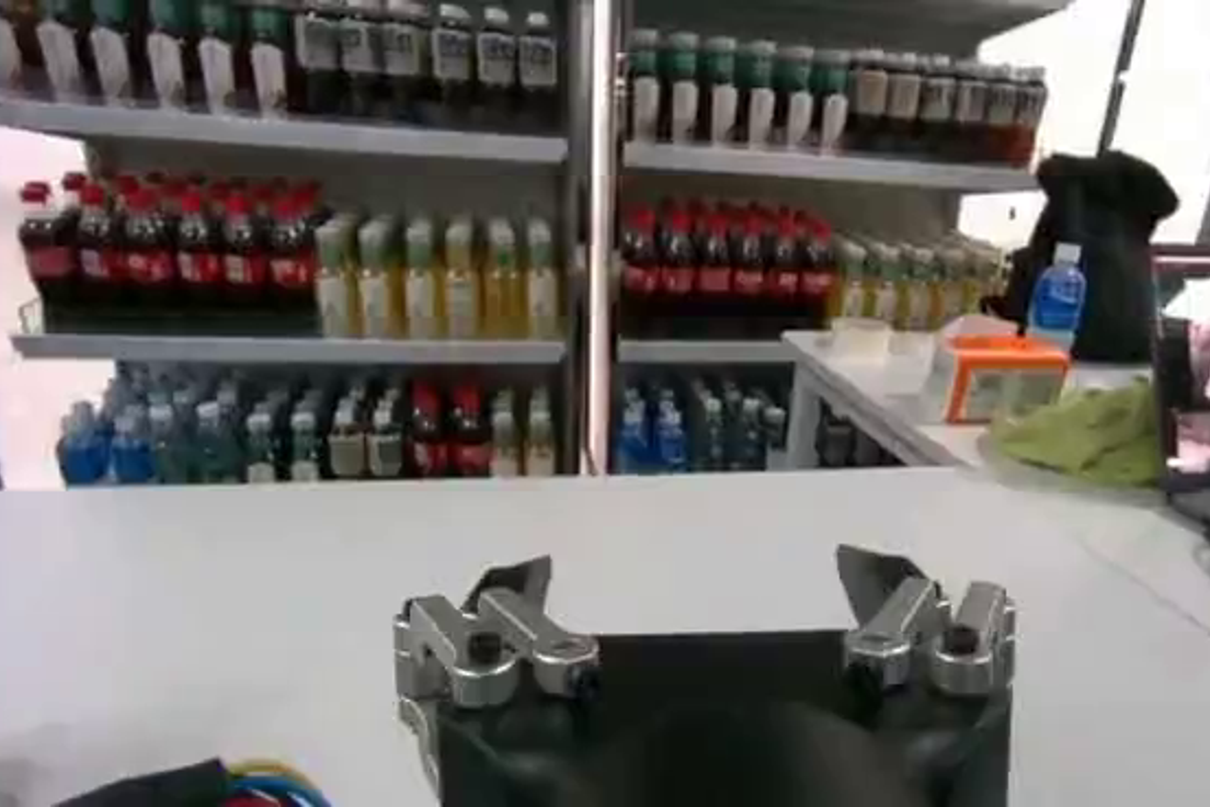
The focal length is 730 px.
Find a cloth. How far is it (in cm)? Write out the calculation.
Position in the image: (1090, 435)
Edge pixels: (1068, 393), (1083, 477)
Apparent size = sqrt((1083 - 1068)^2 + (477 - 393)^2) = 85 px
Real size: about 9.3 cm
Distance = focal length * real size / apparent size = 730 * 9.3 / 85 = 79.9 cm
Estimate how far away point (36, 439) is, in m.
1.827
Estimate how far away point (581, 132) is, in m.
1.136
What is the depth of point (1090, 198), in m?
1.245
